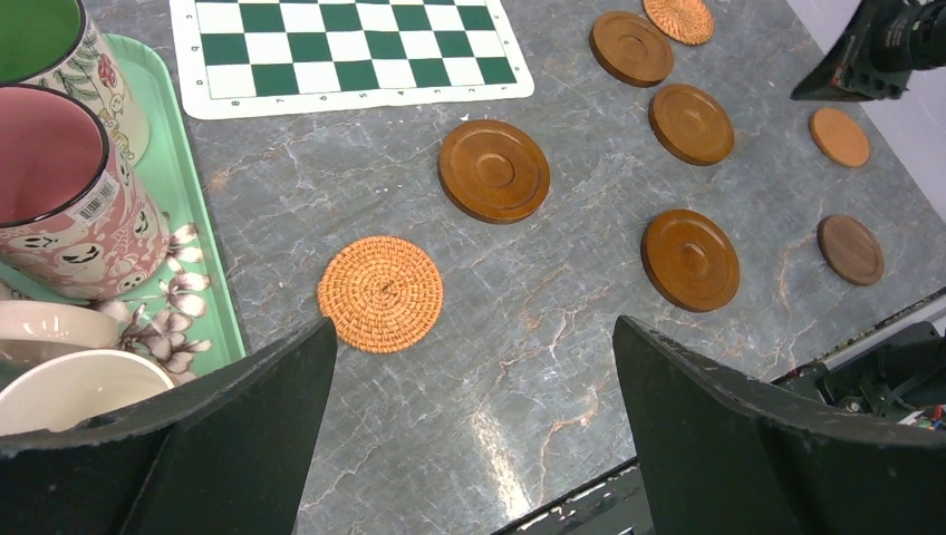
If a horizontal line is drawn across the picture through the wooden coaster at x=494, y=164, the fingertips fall below it.
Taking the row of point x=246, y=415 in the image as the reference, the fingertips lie above it.
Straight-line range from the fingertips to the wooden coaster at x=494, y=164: 13.3 inches.
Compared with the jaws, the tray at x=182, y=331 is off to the left.
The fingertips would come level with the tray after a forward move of 4.0 inches.
